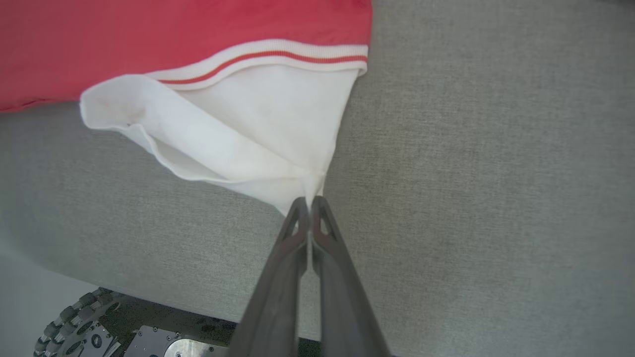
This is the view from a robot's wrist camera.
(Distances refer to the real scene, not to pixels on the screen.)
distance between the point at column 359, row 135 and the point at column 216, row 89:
9.7 cm
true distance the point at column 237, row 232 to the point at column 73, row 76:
16.6 cm
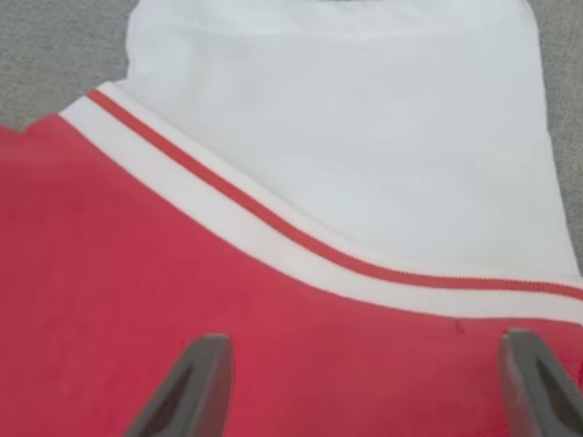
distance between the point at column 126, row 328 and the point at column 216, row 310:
2.4 cm
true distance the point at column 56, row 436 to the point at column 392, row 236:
10.1 cm
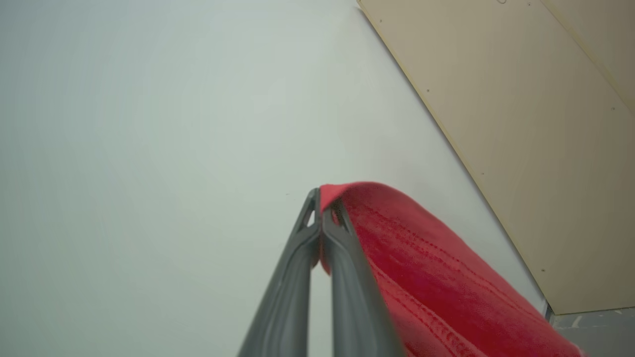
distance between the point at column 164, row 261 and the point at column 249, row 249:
14.2 cm
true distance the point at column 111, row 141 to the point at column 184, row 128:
12.6 cm
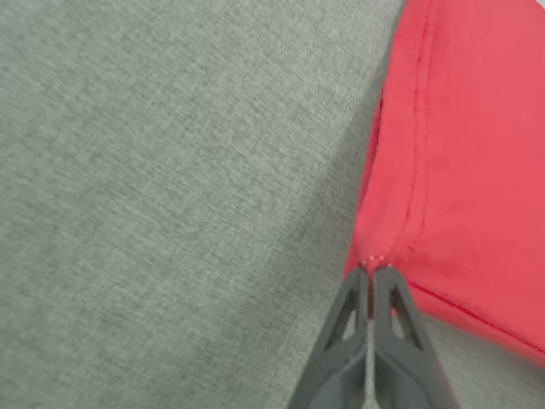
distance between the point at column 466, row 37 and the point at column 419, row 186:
10.4 cm
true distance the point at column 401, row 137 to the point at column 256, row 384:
10.2 cm
